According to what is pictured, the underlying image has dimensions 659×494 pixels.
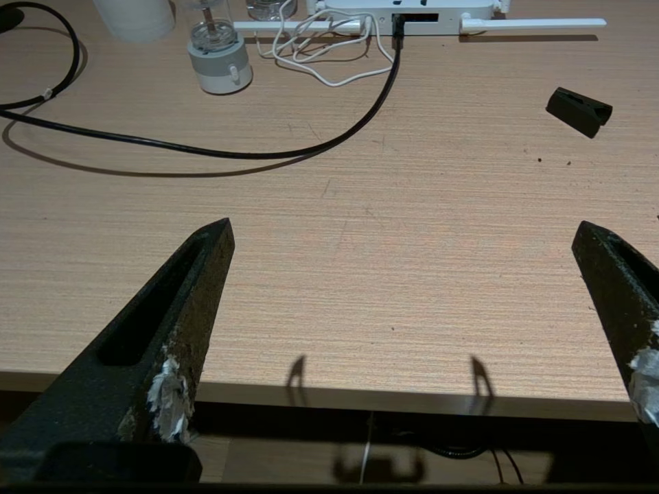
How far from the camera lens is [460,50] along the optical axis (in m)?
0.49

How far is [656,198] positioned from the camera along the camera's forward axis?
1.127ft

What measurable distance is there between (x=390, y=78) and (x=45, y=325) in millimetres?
373

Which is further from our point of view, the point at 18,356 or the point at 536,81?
the point at 536,81

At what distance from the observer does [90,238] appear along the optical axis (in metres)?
0.37

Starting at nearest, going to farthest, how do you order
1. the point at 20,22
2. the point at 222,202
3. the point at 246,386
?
the point at 246,386, the point at 222,202, the point at 20,22

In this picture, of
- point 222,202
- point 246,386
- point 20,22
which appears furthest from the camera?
point 20,22

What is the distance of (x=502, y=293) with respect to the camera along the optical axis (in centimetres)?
30.4

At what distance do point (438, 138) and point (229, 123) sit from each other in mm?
201

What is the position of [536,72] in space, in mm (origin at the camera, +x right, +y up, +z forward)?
(219, 185, 453)

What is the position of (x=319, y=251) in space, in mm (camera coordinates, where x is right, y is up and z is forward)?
(-7, -4, 340)

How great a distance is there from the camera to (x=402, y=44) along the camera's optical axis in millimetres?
499

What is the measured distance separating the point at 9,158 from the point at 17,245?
11.5 cm

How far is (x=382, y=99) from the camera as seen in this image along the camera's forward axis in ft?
1.45

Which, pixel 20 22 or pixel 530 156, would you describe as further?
pixel 20 22

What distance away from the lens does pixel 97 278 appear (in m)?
0.34

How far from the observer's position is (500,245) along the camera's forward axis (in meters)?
0.33

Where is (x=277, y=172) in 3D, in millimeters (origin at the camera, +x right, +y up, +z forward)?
(-44, 65, 395)

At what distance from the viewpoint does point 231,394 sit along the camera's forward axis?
0.965ft

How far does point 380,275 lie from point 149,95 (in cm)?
32.8

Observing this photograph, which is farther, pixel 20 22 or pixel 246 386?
pixel 20 22

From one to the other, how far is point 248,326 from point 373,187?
0.507ft

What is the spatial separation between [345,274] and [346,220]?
5.3 centimetres
